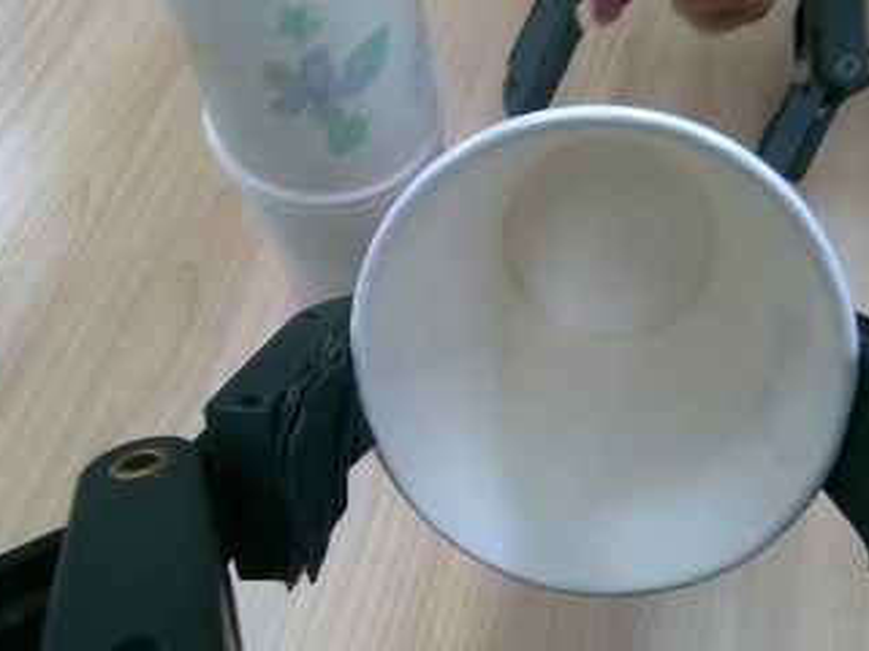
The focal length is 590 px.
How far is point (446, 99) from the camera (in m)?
0.310
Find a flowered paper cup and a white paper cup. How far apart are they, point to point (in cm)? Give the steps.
Flowered paper cup: pixel (310, 69), depth: about 13.4 cm
White paper cup: pixel (606, 332), depth: about 15.9 cm
Difference in the image plane: about 9.3 cm
Depth difference = 15.9 - 13.4 = 2.5 cm
Straight-line distance = sqrt(difference in the image plane^2 + depth difference^2) = sqrt(9.3^2 + 2.5^2) = 9.6 cm
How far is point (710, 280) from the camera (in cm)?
14.4
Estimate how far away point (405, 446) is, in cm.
9.2
